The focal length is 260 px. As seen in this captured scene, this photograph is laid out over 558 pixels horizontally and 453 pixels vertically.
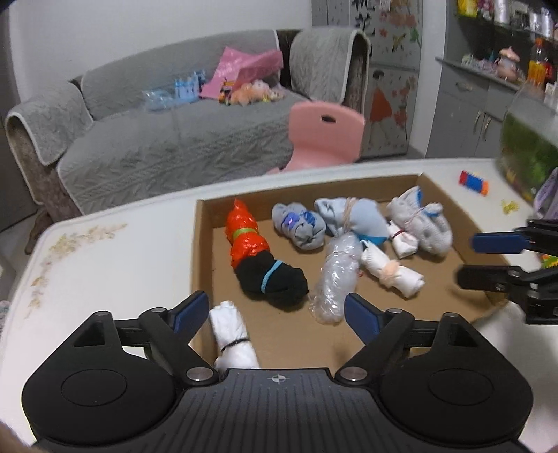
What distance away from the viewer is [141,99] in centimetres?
115.1

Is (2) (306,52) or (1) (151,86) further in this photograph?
(1) (151,86)

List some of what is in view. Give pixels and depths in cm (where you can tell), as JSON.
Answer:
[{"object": "pink chair", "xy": [322, 136], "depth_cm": 82.1}, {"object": "fish tank", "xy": [526, 146]}, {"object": "shallow cardboard tray", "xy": [206, 212]}, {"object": "white roll", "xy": [231, 334], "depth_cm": 20.5}]

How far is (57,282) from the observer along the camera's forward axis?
0.275 meters

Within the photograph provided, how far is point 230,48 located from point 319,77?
2.011 feet

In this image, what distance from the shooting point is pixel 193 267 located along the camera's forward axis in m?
0.225

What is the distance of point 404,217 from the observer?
288 mm

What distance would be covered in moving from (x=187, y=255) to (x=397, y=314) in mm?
267

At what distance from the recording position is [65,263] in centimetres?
30.2

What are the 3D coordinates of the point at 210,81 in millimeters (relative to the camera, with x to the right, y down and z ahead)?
(-358, -832, 1164)

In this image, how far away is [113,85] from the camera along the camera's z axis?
1055 millimetres

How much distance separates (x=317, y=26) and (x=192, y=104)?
2.995ft

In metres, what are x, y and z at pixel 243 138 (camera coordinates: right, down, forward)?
(-0.137, -0.389, 0.956)

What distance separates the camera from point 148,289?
0.896ft

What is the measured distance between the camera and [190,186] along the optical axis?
1029 mm

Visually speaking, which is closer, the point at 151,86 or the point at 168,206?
the point at 168,206

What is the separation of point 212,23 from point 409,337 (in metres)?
1.676

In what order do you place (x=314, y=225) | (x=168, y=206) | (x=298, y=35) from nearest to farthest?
(x=314, y=225)
(x=168, y=206)
(x=298, y=35)
